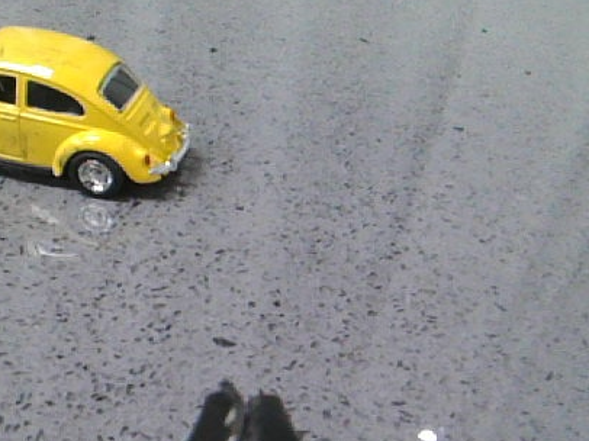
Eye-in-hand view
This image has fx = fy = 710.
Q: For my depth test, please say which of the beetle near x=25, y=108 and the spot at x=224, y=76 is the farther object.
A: The spot at x=224, y=76
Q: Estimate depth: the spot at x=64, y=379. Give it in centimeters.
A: 17.2 cm
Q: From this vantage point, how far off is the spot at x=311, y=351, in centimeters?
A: 19.5 cm
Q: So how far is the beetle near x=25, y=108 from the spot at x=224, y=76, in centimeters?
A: 12.7 cm
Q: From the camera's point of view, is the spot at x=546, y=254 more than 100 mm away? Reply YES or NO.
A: YES
